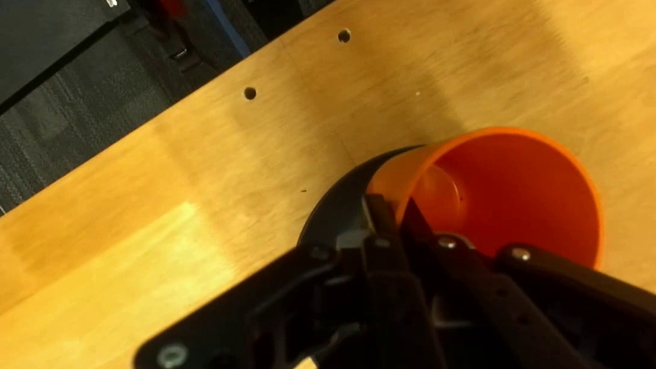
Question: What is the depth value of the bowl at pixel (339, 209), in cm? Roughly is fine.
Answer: Roughly 27cm.

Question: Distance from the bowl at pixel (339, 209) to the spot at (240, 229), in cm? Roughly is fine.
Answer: Roughly 11cm.

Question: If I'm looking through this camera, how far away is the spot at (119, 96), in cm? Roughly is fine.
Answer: Roughly 110cm.

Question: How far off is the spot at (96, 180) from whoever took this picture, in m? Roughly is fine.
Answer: Roughly 0.35m.

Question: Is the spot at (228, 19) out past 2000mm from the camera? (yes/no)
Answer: No.

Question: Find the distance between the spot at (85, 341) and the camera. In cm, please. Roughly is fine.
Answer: Roughly 36cm.

